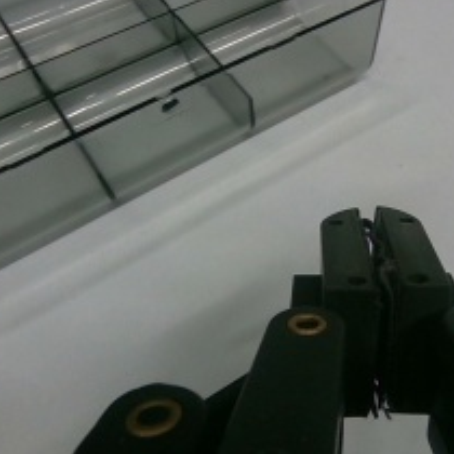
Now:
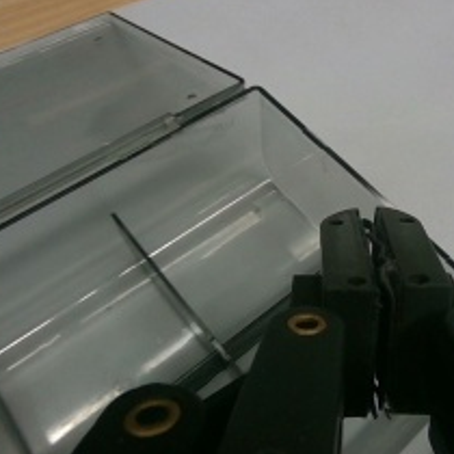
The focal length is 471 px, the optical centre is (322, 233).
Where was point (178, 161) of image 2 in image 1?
out of view
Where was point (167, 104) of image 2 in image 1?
out of view
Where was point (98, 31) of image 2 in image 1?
out of view
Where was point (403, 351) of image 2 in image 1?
on the gripper
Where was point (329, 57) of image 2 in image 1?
out of view
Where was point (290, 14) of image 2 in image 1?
out of view
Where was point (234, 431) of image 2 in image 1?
on the gripper
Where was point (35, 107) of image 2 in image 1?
out of view
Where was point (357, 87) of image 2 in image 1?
out of view
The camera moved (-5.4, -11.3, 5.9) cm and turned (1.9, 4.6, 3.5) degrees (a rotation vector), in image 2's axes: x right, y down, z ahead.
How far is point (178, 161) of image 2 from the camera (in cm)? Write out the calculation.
In image 1: out of view, so can't triangulate
Depth: about 18.1 cm
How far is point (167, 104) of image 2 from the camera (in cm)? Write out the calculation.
In image 1: out of view, so can't triangulate
Depth: about 21.1 cm
